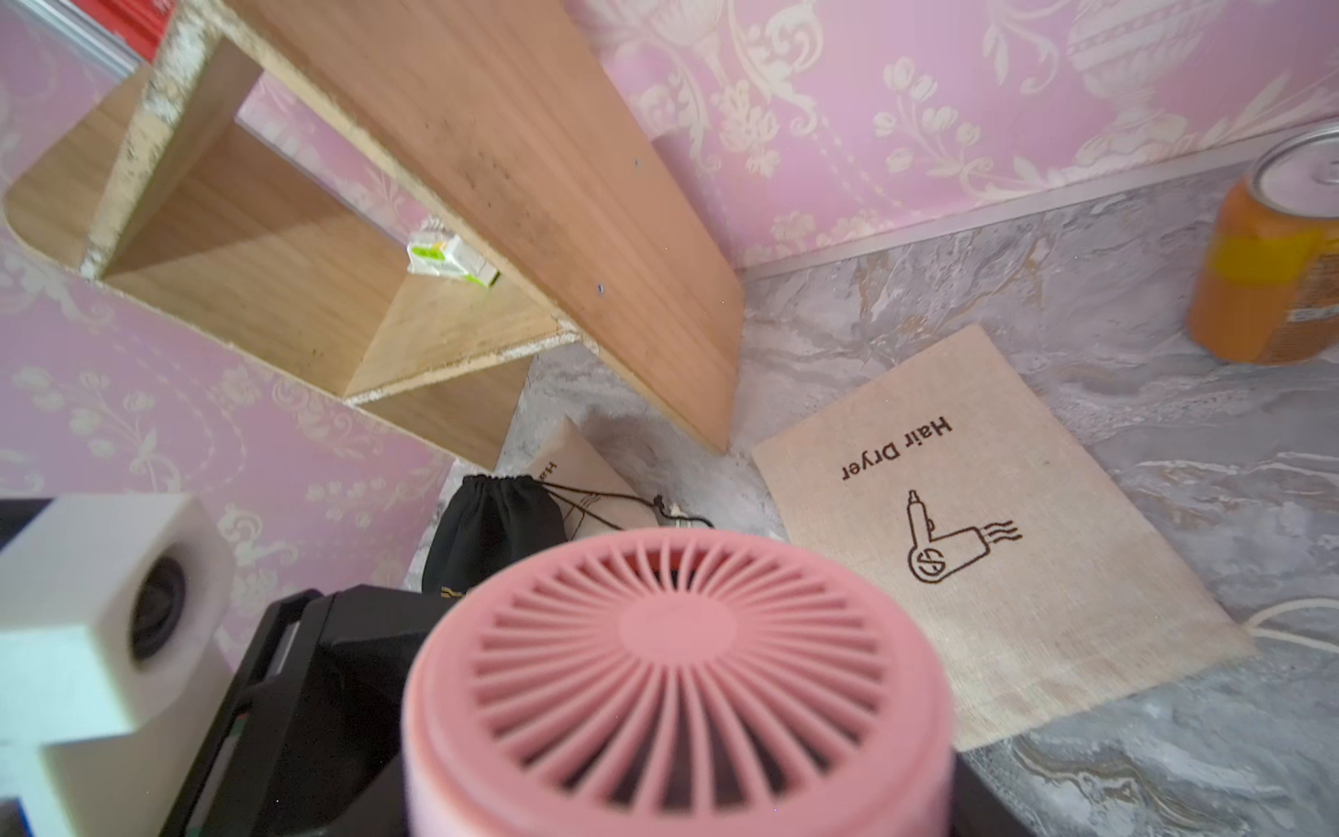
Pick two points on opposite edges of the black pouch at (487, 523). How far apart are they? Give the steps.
True size ≈ 13.0 cm
Opposite edges: (427, 555), (547, 492)
Apparent size = √((547 − 427)² + (555 − 492)²) = 136 px
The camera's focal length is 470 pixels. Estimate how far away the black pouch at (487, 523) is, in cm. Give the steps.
Distance = focal length × true size / apparent size = 470 × 13.0 / 136 = 44.9 cm
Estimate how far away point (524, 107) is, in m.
0.301
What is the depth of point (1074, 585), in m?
0.287
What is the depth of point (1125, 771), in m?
0.245
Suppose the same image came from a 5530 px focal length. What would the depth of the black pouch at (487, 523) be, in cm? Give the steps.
Distance = focal length × true size / apparent size = 5530 × 13.0 / 136 = 528.6 cm
